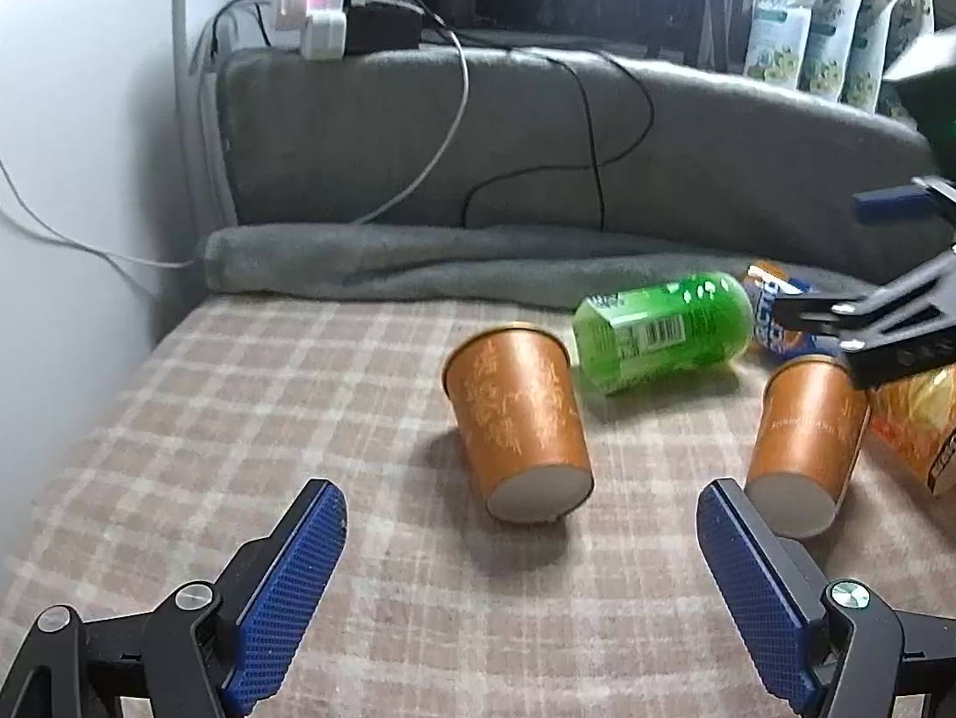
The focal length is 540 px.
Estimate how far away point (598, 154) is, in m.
0.417
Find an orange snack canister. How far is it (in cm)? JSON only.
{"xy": [941, 421], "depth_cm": 24.9}
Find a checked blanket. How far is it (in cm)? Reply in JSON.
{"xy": [270, 417], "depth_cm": 30.6}
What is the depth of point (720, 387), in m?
0.367
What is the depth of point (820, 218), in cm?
43.4
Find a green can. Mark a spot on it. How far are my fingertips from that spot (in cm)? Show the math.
Where the fingertips would meet: pixel (521, 483), depth ≈ 13.1 cm
Green can: pixel (660, 329), depth ≈ 33.2 cm
Forward = object depth − fingertip depth = 33.2 − 13.1 = 20.1 cm
Right of the fingertips ≈ 8.7 cm
Down from the fingertips ≈ -4.3 cm
Total distance = √(forward² + right² + down²) = √(20.1² + 8.7² + (-4.3)²) = 22.3 cm
